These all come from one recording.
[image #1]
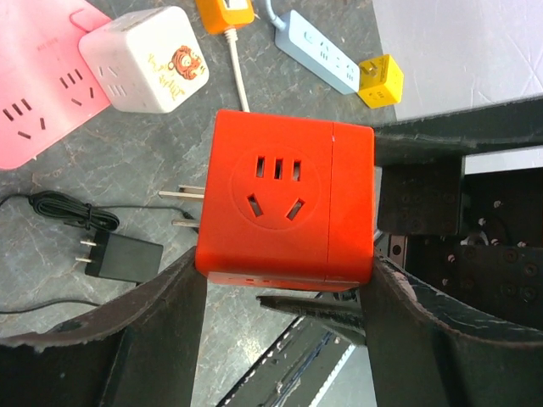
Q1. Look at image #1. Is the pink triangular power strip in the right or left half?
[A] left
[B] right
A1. A

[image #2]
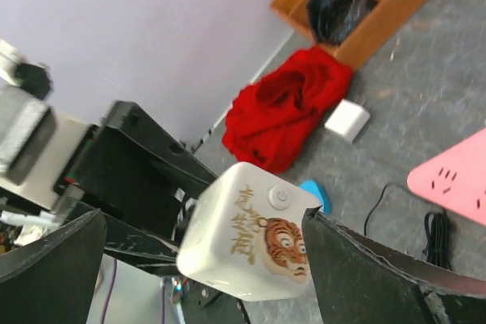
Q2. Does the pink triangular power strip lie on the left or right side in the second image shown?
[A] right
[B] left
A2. A

